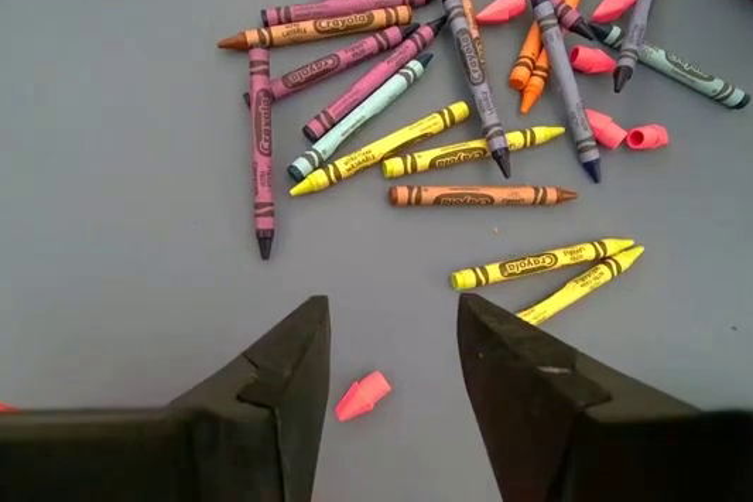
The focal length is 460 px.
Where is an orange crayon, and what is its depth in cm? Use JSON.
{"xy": [404, 195], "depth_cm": 20.6}
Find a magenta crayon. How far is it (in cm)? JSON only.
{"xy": [421, 40], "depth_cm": 21.6}
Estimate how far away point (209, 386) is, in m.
0.07
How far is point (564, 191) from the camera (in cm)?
21.8
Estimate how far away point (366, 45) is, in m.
0.21
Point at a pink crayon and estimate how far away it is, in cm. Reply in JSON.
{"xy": [339, 61], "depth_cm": 21.1}
